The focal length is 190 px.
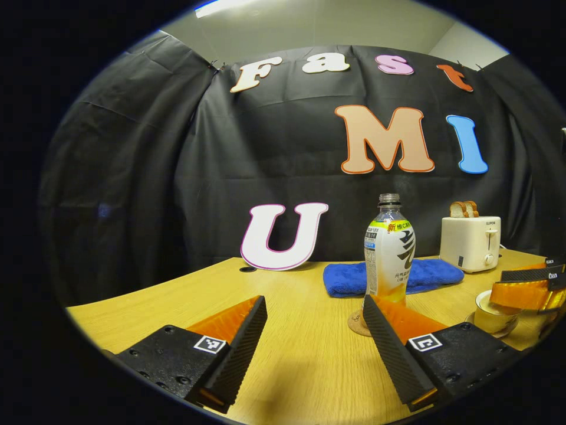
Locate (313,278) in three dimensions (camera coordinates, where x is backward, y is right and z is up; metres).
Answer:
(-0.446, 0.074, -0.189)

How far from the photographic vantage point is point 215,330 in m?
0.08

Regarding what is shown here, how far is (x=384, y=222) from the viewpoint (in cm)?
17.3

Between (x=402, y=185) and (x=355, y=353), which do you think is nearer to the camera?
(x=355, y=353)

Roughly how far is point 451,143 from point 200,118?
3.554ft

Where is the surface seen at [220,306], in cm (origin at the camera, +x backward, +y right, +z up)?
(-28.3, -11.7, -18.2)

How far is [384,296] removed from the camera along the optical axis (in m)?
0.17

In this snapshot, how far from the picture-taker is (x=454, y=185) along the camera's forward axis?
0.47 metres

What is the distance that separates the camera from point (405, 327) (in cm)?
7.0

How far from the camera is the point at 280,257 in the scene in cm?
55.2

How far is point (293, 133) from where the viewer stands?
25.61 inches

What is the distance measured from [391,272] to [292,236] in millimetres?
504

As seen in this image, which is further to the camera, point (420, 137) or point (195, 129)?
point (195, 129)

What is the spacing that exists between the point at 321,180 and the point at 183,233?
0.59 m

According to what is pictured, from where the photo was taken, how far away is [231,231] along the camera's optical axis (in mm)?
696

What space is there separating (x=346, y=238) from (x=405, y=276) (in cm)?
44.7

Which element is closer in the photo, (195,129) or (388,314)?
(388,314)

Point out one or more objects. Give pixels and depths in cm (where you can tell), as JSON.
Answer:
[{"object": "water bottle", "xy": [390, 251]}, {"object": "small round coaster", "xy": [358, 323], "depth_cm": 19.9}]
